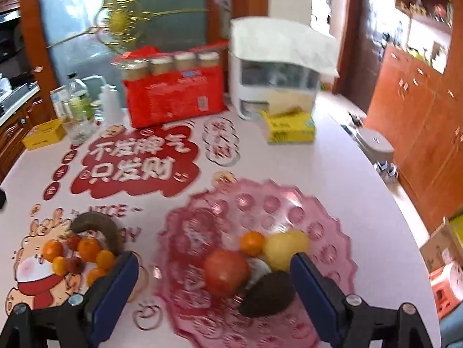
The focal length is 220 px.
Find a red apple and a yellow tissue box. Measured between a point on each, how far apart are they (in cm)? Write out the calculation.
Red apple: at (226, 272), depth ≈ 25.9 cm
Yellow tissue box: at (291, 126), depth ≈ 50.6 cm
Offset across the image ≈ 32.1 cm
Depth offset = 50.6 − 25.9 = 24.7 cm
Straight-line distance = √(offset across the image² + depth offset²) = √(32.1² + 24.7²) = 40.5 cm
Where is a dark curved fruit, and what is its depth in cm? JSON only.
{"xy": [95, 225], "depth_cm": 35.6}
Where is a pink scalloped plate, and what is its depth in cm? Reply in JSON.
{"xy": [284, 205], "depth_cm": 34.7}
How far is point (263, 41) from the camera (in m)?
0.43
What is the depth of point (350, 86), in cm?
244.7
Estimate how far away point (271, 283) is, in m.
0.25
